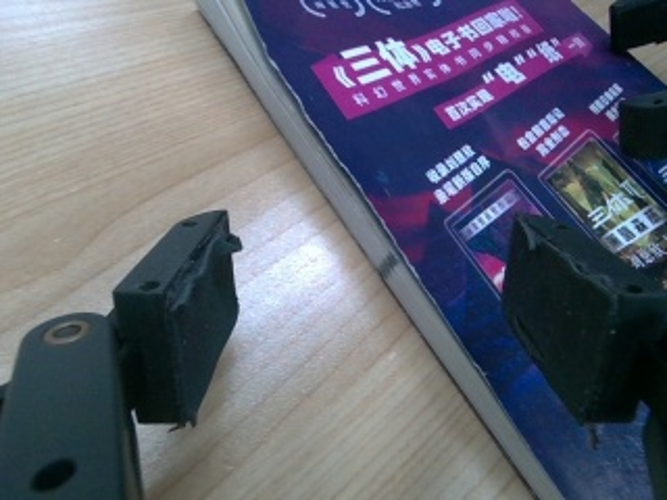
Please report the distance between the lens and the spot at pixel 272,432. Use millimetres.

About 107 mm from the camera.

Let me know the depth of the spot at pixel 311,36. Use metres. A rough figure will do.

0.16 m.

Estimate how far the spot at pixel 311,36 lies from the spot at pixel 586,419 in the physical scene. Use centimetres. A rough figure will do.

Around 14 cm, point to point.

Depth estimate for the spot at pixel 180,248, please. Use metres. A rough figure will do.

I'd say 0.08 m.

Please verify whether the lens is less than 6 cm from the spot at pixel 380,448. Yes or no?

no

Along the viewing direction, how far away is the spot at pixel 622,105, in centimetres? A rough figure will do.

It's roughly 16 cm from the lens.

